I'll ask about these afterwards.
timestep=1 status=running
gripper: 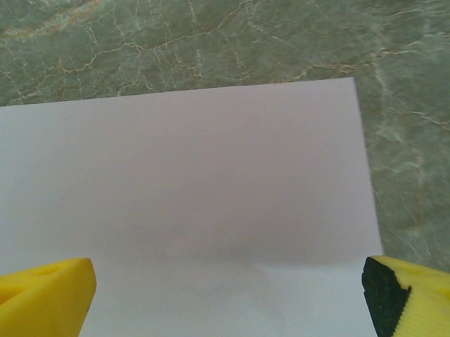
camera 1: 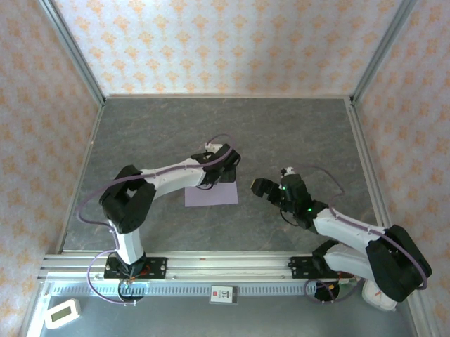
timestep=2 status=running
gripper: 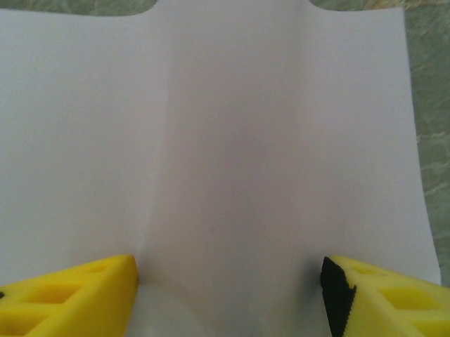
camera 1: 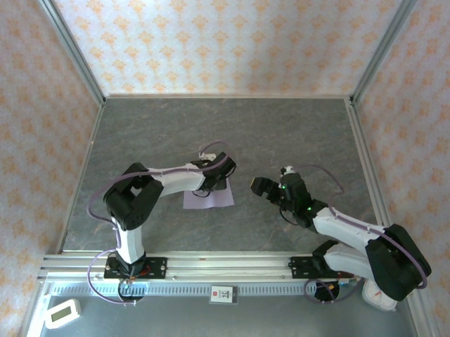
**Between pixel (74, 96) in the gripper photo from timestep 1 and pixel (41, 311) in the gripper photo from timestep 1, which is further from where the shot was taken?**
pixel (74, 96) in the gripper photo from timestep 1

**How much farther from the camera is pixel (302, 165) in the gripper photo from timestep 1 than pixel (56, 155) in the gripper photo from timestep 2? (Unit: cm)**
5

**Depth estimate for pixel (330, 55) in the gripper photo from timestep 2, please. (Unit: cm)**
10

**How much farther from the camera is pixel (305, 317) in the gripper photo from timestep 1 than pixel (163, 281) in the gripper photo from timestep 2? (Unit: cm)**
4

